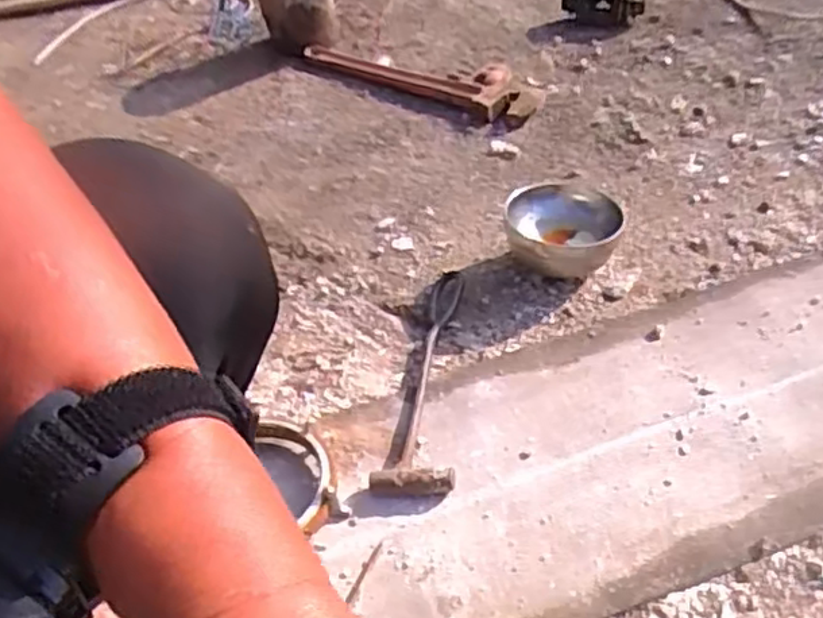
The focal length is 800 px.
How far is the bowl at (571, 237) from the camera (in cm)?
89.3
